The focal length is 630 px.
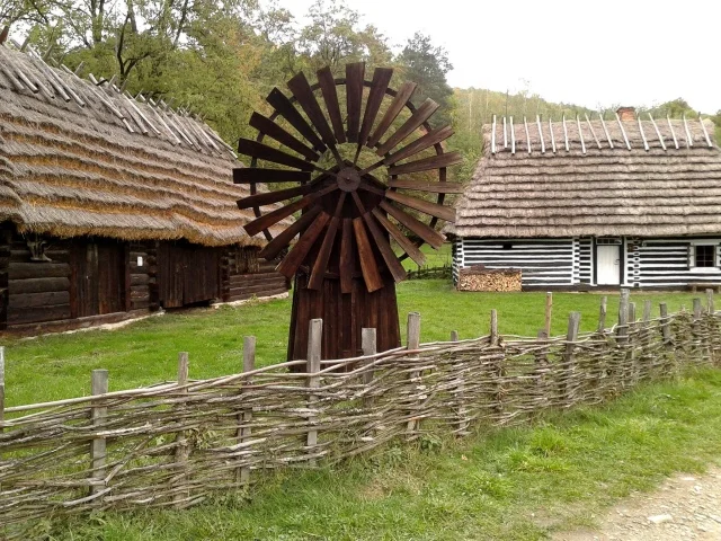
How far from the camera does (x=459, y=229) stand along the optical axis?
20078 millimetres

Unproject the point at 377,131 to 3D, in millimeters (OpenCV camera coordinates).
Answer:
(197, -1567, 7094)

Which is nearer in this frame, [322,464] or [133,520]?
[133,520]

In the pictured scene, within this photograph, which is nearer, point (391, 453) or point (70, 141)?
point (391, 453)

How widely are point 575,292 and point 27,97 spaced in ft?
52.7

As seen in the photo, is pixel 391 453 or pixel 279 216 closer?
pixel 391 453

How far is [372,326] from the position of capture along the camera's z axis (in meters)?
6.99

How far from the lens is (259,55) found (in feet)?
107

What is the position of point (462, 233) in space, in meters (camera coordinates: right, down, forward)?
(3.21, -1.15, 19.86)

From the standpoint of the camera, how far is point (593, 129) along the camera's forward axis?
23.2 m

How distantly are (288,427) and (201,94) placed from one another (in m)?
22.0

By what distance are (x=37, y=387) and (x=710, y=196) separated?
20.0 m

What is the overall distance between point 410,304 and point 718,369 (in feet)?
26.2

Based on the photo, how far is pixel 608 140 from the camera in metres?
22.3

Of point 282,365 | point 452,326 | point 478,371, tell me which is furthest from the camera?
point 452,326

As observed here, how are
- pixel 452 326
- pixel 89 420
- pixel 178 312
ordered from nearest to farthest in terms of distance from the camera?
pixel 89 420 < pixel 452 326 < pixel 178 312

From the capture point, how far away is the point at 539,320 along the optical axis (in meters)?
13.0

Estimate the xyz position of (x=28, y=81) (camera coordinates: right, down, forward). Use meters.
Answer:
(-6.88, -3.91, 13.05)

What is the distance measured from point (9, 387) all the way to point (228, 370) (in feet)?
8.24

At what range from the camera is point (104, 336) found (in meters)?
11.6

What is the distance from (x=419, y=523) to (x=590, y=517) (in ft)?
3.99

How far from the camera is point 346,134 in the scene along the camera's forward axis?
7.27 metres

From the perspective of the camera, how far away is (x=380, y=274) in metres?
7.03
